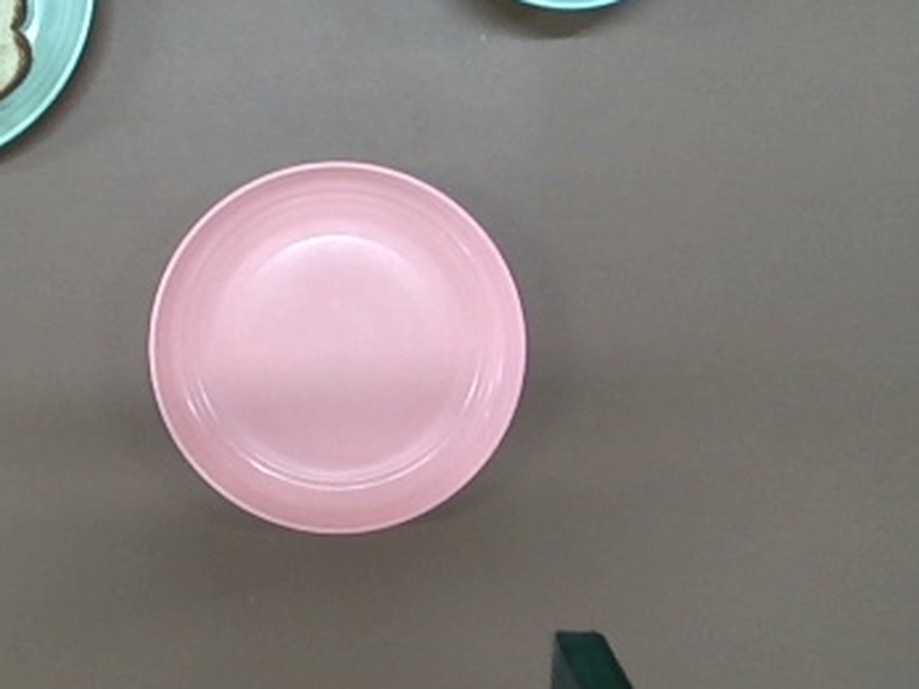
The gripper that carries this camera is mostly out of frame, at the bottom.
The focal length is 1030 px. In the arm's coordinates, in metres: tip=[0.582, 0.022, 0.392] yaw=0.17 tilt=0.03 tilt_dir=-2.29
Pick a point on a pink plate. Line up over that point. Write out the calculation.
Pink plate: pixel (336, 323)
Where the gripper would land: (315, 307)
Offset right in the picture ≈ 0.012 m
Offset up in the picture ≈ -0.008 m
Picture right, in the arm's axes = (cos(yaw), sin(yaw)) = (cos(0.17), sin(0.17)) = (0.986, 0.169)
Picture up, in the arm's axes = (-sin(yaw), cos(yaw)) = (-0.169, 0.986)
Move = offset right × picture right + offset up × picture up = 0.012 × (0.986, 0.169) + (-0.008) × (-0.169, 0.986) = (0.013, -0.006) m
Goal = tip + move = (0.582, 0.022) + (0.013, -0.006) = (0.595, 0.016) m
Length of the move = √(0.013² + (-0.006)²) = 0.014 m
Lined up already (within 0.02 m)? 0.014 < 0.02, so yes
